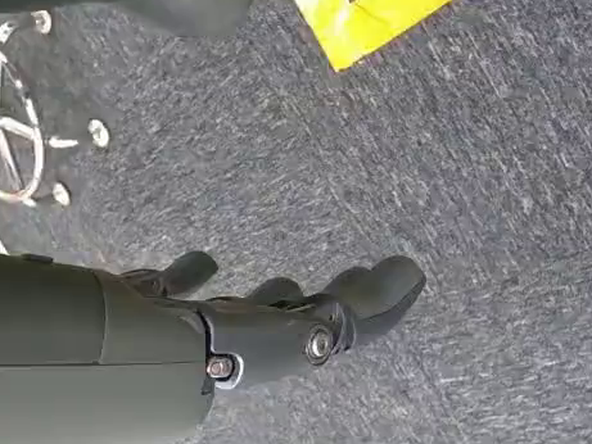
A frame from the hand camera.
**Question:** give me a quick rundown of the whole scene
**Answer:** A dark grey robot hand reaches in from the left above a speckled grey carpet. Part of a flat yellow item shows at the top, and a shiny ring-shaped base with casters is in the upper left. Most of the floor on the right is clear.

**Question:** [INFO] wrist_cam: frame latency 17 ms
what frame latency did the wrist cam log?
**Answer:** It logged a frame latency of 17 ms.

**Question:** What depth does the camera see the surface at [374, 21] at in centimeters?
**Answer:** 62.1 cm

**Question:** What depth would a depth sensor at the camera report for the surface at [257, 415] in centimeters?
**Answer:** 99.1 cm

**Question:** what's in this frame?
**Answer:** A dark robotic hand is held over a grey carpet, with a bright yellow item at the top edge and a wheeled metal base at the left.

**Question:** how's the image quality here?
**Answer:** Bright, slightly soft and grainy

**Question:** Which object lies further away from the lens, the grey carpet seen at [556, 225] or the surface at [551, 434]?
**Answer:** The surface at [551, 434]

